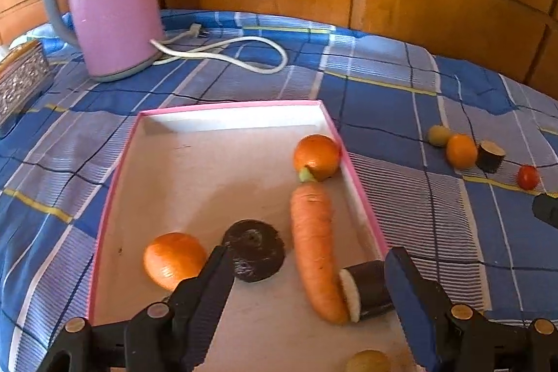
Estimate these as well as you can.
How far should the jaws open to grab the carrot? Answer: 2.4 cm
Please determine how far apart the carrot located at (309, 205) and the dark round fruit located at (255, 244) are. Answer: 4.6 cm
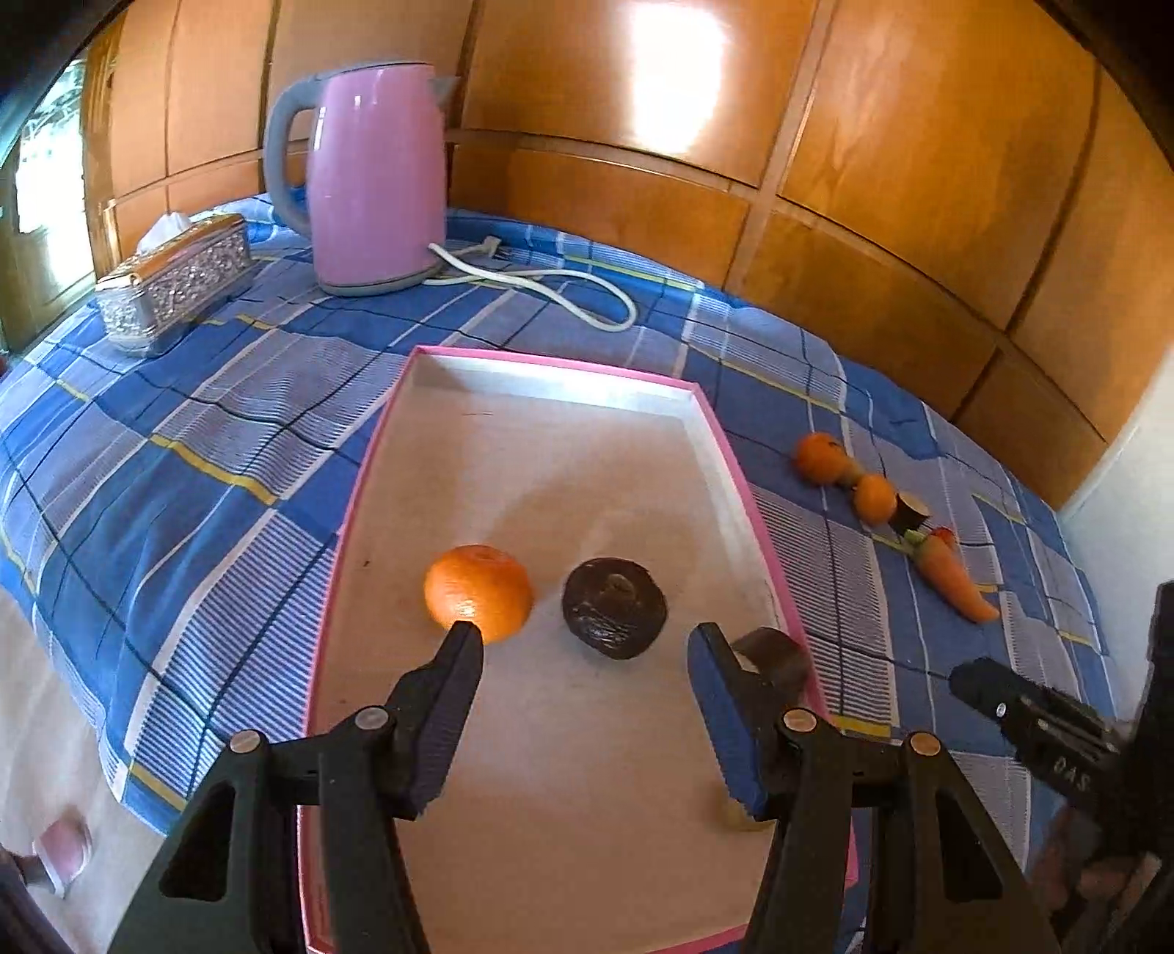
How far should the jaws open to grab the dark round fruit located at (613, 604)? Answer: 4.2 cm
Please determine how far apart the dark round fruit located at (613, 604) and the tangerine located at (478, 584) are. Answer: 5.3 cm
